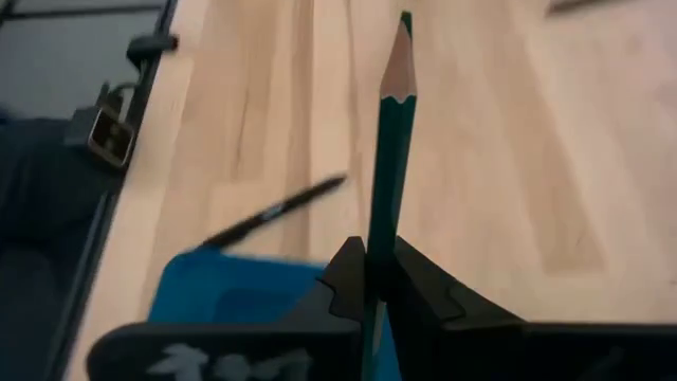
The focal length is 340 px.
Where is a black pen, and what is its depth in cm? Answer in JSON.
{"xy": [231, 236], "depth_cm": 29.2}
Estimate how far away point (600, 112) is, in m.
0.331
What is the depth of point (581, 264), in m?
0.267
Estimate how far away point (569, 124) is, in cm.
32.7
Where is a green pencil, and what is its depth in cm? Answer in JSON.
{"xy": [394, 120], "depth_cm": 6.8}
